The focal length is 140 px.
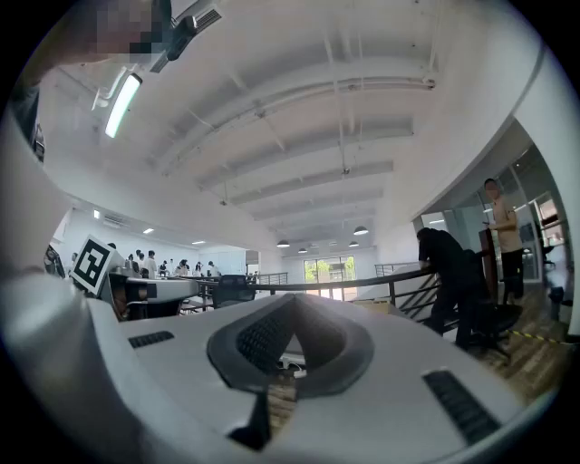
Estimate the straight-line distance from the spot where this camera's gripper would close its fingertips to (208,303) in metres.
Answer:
2.22

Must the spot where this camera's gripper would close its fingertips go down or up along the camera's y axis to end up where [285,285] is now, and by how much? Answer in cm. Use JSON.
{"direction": "down", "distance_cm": 66.0}

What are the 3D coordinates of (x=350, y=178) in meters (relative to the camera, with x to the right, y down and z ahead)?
(1.709, -1.500, 3.940)

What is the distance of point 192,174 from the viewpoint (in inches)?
117.85

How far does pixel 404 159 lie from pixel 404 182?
605 millimetres

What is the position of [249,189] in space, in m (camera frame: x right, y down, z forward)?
(-1.505, -1.243, 4.315)

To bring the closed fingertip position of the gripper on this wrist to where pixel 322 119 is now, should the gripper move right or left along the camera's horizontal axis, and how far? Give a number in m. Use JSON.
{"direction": "right", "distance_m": 0.502}

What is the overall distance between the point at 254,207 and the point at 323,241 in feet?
11.40

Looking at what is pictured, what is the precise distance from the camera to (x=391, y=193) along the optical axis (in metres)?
3.91

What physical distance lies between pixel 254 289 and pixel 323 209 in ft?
15.07

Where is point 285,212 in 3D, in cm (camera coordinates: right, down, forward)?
(-41.6, -61.3, 559.5)

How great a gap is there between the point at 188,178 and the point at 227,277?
3.38m

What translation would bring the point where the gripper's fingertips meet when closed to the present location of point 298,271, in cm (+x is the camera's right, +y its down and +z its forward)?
(17.7, 208.1, 630.5)

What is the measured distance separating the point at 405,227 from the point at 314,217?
3575mm

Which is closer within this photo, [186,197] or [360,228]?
[186,197]

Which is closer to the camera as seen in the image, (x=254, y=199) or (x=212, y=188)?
(x=212, y=188)

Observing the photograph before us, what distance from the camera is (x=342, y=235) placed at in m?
6.15

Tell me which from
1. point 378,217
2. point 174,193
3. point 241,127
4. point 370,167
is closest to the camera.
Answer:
point 241,127

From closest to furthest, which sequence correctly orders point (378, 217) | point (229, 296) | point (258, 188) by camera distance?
1. point (229, 296)
2. point (258, 188)
3. point (378, 217)

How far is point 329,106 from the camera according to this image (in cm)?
183.1

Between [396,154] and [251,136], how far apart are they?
3.62m

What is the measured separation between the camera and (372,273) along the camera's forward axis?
5738 millimetres

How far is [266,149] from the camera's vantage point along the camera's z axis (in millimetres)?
2732

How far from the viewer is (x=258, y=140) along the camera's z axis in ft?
8.10

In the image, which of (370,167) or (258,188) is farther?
(258,188)

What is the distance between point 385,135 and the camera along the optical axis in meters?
2.18

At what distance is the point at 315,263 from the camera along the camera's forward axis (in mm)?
6387
